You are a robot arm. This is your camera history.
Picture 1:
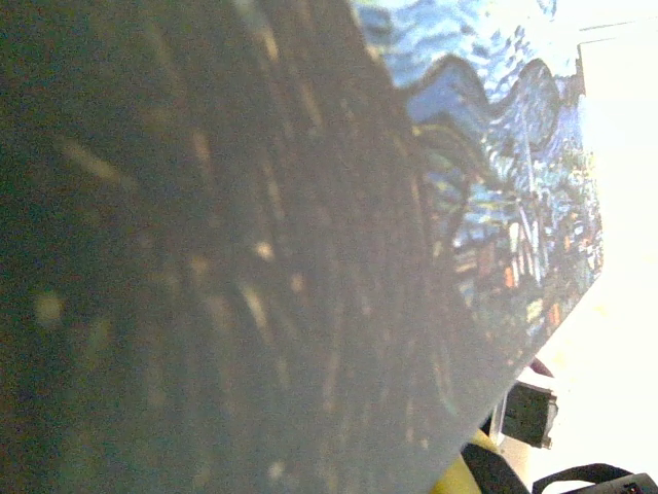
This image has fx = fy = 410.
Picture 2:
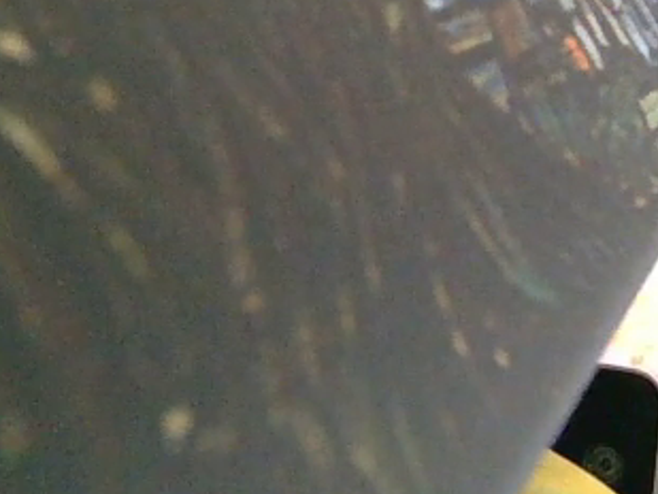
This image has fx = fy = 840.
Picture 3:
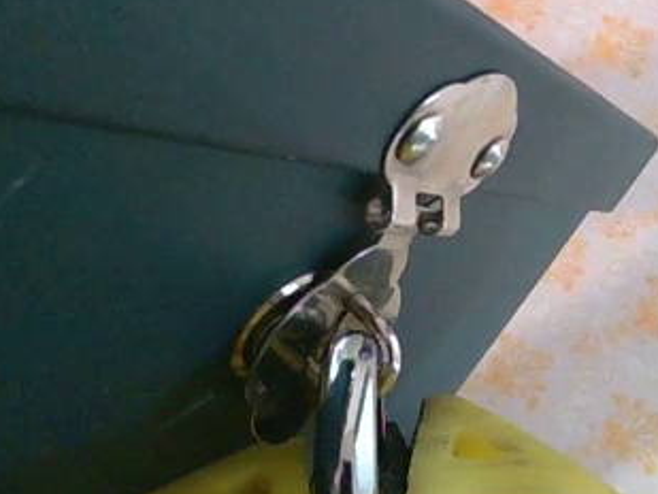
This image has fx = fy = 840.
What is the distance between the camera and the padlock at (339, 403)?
78 mm
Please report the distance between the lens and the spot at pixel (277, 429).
98 mm
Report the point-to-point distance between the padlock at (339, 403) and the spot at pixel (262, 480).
11 mm
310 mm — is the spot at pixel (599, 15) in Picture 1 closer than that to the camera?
no
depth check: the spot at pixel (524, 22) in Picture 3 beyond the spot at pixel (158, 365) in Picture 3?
yes
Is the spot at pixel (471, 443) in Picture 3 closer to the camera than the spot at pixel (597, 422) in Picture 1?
yes
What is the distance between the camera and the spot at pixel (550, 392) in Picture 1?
162 mm
